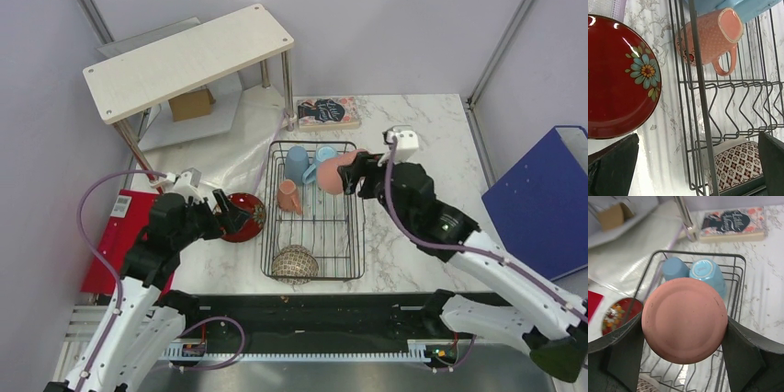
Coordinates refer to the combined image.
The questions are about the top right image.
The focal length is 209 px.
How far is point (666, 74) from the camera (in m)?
0.33
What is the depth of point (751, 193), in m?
0.43
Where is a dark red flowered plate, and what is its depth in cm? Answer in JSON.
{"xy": [590, 76], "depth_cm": 26.6}
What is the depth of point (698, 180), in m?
0.35
